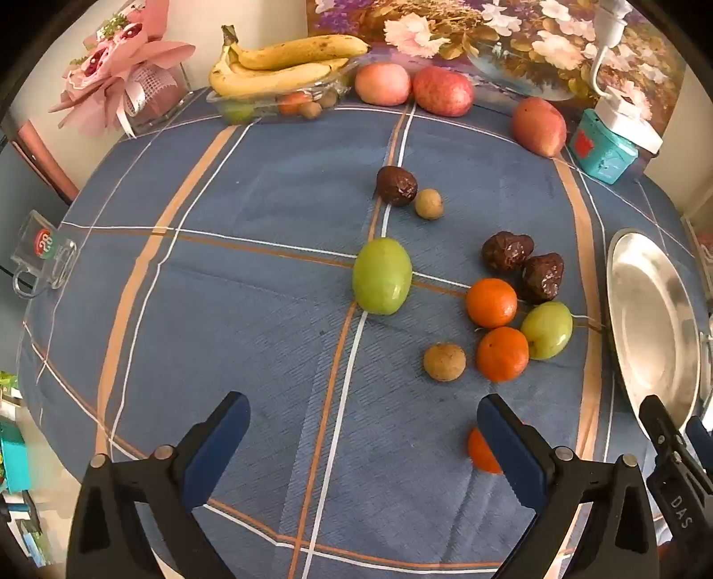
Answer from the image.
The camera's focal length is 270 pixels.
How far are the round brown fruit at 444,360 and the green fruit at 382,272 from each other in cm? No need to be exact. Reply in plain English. The round brown fruit at 444,360 and the green fruit at 382,272 sit about 7 cm from each other.
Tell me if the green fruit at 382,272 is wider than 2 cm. Yes.
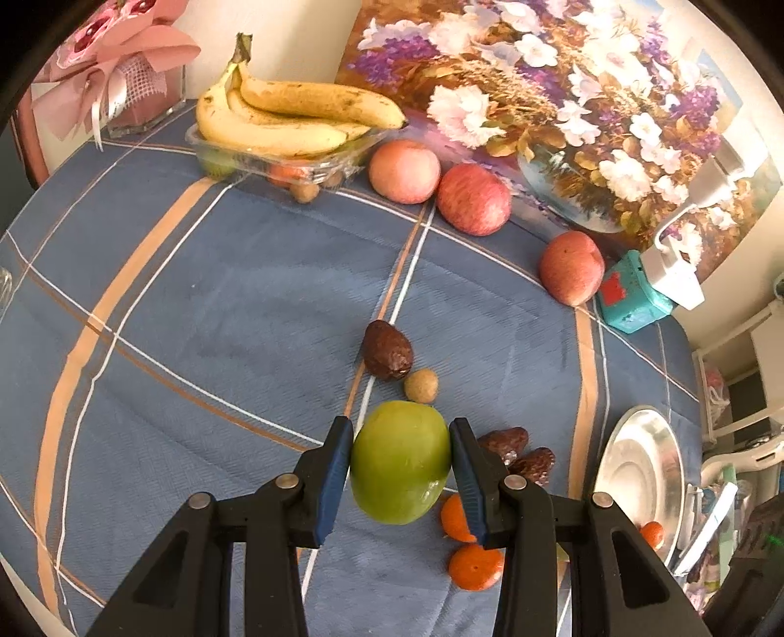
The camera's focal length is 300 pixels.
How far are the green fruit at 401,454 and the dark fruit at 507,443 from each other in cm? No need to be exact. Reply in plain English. The green fruit at 401,454 and the dark fruit at 507,443 sit about 12 cm from each other.
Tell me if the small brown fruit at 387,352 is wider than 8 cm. No.
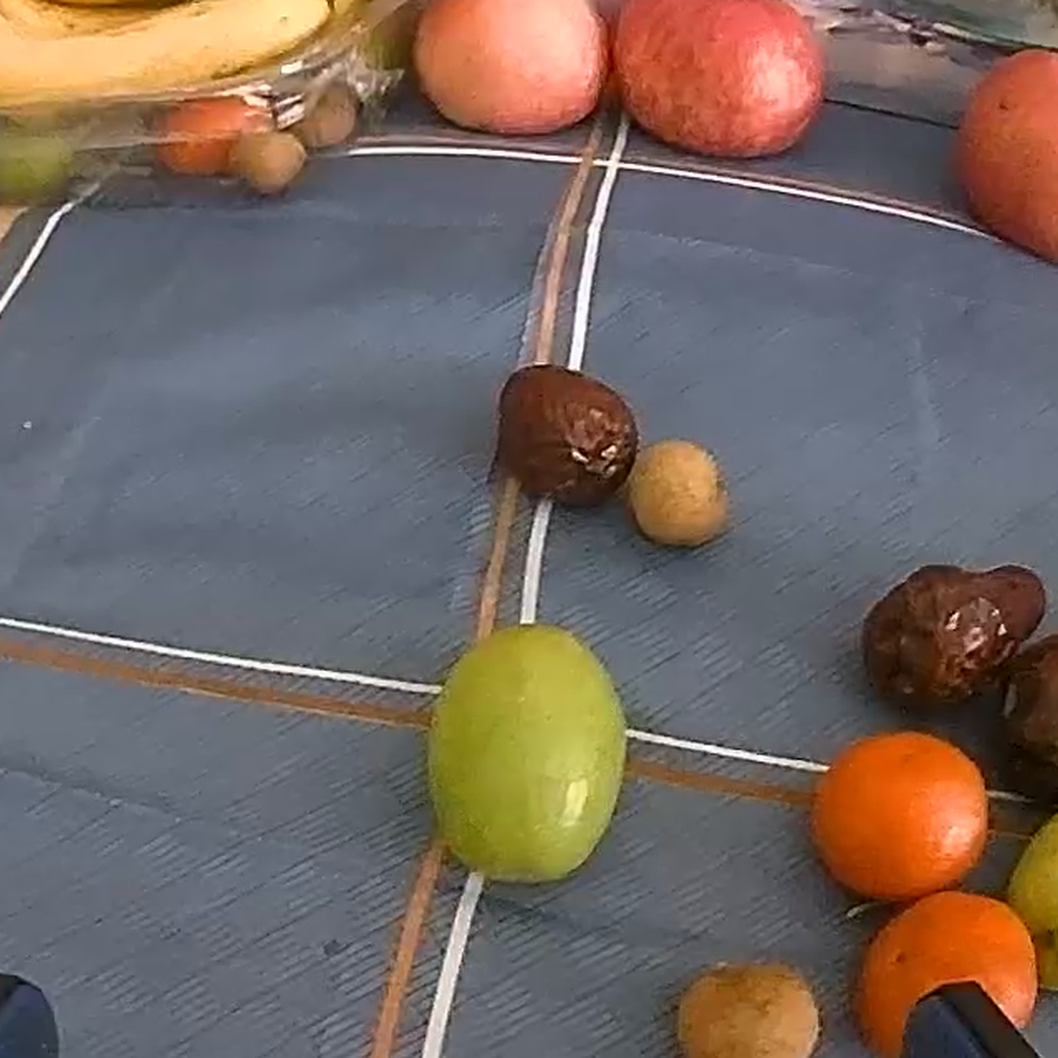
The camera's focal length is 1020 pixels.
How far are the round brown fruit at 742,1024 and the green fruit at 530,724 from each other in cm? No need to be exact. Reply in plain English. The round brown fruit at 742,1024 and the green fruit at 530,724 sit about 7 cm from each other.
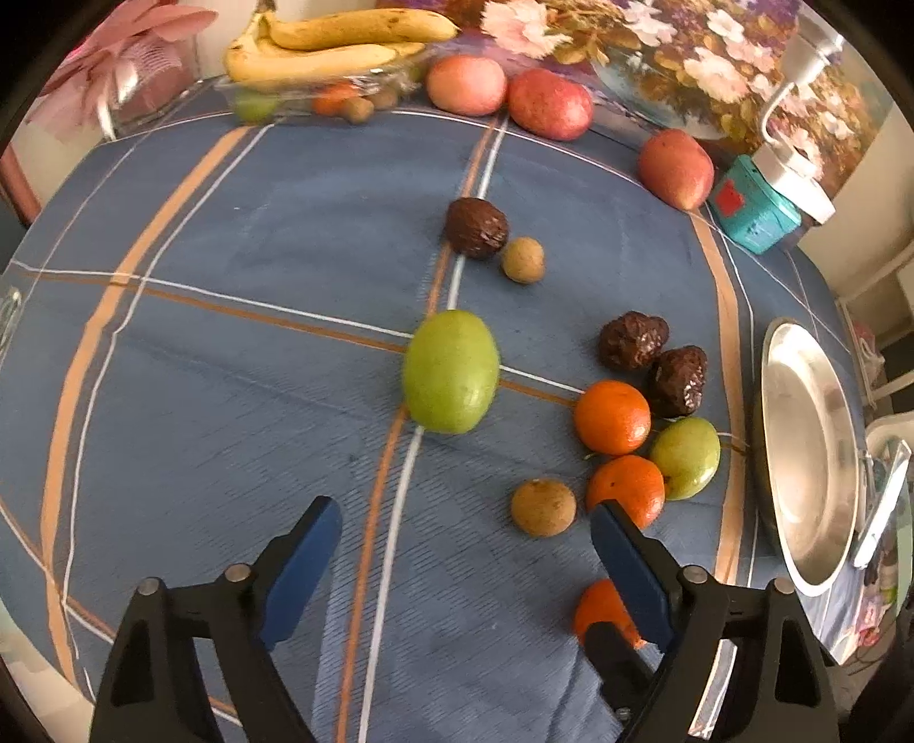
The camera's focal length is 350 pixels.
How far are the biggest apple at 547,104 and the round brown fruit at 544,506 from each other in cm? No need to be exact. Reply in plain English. The biggest apple at 547,104 and the round brown fruit at 544,506 sit about 30 cm from each other.
